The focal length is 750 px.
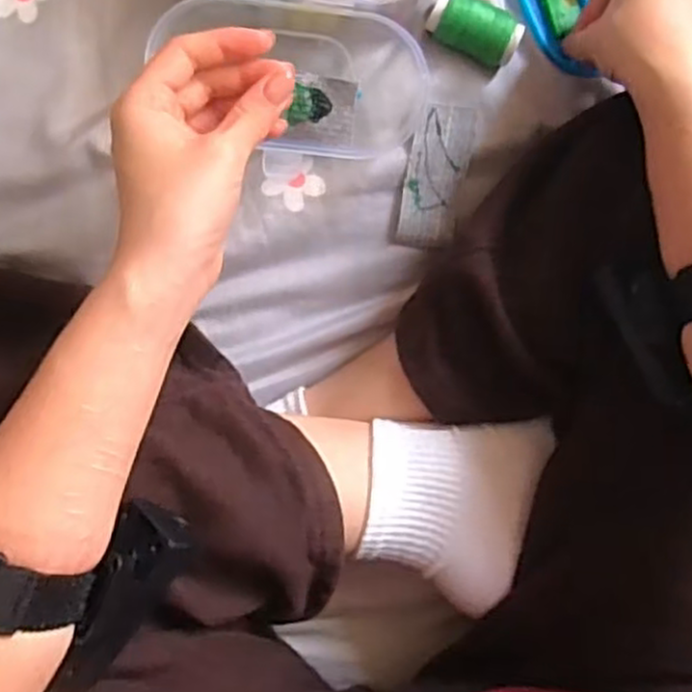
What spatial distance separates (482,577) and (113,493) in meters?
0.185

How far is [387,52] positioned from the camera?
1.384 ft

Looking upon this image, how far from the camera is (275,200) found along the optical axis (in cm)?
42.2

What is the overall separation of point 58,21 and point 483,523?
360 mm

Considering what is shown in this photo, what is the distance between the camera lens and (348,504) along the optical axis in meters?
0.383

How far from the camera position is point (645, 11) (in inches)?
13.19

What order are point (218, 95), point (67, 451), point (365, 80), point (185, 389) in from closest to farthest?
1. point (67, 451)
2. point (218, 95)
3. point (185, 389)
4. point (365, 80)

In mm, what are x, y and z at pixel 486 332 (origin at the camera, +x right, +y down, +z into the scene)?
(71, -8, 373)

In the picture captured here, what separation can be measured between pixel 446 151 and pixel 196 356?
18.5cm

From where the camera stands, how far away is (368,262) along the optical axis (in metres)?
0.442

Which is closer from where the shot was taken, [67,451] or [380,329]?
[67,451]

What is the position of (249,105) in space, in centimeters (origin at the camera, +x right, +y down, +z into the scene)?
(-4.2, -10.5, 31.6)

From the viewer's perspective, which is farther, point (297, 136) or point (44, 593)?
point (297, 136)

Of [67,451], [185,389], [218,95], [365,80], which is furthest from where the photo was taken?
[365,80]

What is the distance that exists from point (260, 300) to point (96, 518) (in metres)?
0.172

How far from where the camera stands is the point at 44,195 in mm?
414

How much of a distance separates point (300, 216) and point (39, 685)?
25.1 centimetres

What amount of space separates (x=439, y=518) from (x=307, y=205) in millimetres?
184

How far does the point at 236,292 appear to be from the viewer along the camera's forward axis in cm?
43.3

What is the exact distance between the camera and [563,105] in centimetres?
43.4

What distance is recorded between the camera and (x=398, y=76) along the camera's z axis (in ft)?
1.389

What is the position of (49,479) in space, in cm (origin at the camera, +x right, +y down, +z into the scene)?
(-10.7, 4.7, 28.4)
